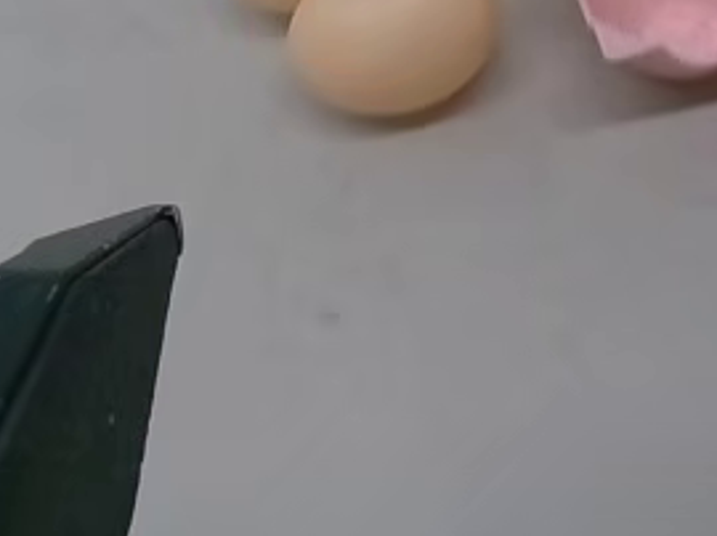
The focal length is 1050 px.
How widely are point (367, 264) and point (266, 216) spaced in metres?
0.027

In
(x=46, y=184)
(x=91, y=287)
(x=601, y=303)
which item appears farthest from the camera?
(x=46, y=184)

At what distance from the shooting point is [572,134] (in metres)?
0.226

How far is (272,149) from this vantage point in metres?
0.240

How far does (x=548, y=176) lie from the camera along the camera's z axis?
22.1 centimetres

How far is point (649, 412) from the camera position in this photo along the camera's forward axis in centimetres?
18.8

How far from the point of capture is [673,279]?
20.2 cm

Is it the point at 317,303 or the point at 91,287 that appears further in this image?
the point at 317,303

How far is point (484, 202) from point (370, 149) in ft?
0.101

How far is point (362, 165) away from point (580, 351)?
0.217 feet

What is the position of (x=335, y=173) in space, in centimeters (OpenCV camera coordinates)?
(-0.5, -2.1, 23.2)

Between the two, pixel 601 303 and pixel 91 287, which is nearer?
pixel 91 287

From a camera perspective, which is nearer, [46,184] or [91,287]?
[91,287]

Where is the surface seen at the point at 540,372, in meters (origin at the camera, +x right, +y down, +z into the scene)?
(0.034, 0.020, 0.197)

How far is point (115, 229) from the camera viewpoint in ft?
0.304

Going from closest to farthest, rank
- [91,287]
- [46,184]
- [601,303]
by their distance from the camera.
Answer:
[91,287] → [601,303] → [46,184]

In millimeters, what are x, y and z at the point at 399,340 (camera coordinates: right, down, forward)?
(8, 14, 207)

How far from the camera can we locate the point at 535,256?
211 millimetres

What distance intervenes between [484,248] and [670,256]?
0.037 meters

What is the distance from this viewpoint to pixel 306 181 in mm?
232

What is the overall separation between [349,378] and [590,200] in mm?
62

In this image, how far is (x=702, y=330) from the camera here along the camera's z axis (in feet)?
0.638

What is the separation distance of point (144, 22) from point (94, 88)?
0.93 inches
